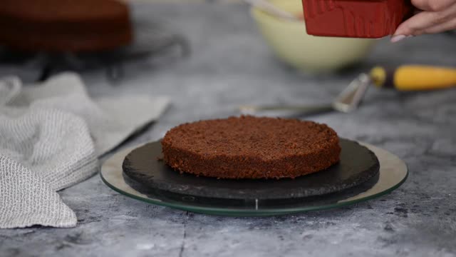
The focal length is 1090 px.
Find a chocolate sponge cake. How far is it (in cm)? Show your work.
Position in the image: (251, 148)
Edge pixels: (162, 148), (339, 148)
Size in the image = 339 − 162 = 177 px
Physical size ≈ 17.7 cm
Depth = focal length × physical size / size in the image = 1090 × 17.7 / 177 = 109.0 cm
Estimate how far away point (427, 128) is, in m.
1.470
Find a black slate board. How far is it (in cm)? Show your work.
Position in the image: (257, 190)
Edge pixels: (129, 177), (377, 173)
Size in the image = √((377 − 129)² + (177 − 173)²) = 248 px
Physical size ≈ 24.2 cm
Depth = focal length × physical size / size in the image = 1090 × 24.2 / 248 = 106.4 cm
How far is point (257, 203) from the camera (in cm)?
102.9
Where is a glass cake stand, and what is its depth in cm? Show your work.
Position in the image: (256, 205)
Edge pixels: (111, 188), (406, 177)
Size in the image = √((406 − 111)² + (188 − 177)²) = 295 px
Physical size ≈ 28.4 cm
Depth = focal length × physical size / size in the image = 1090 × 28.4 / 295 = 104.9 cm
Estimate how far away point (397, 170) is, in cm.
113.2
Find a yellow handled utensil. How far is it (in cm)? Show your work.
Position in the image: (364, 82)
Edge pixels: (242, 112), (454, 69)
Size in the image = √((454 − 242)² + (112 − 69)²) = 216 px
Physical size ≈ 31.1 cm
Depth = focal length × physical size / size in the image = 1090 × 31.1 / 216 = 156.9 cm
